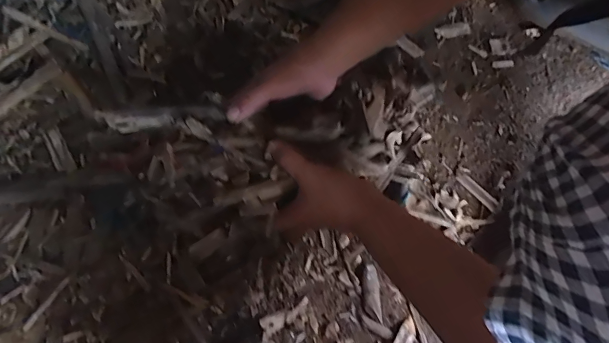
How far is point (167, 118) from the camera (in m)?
0.418
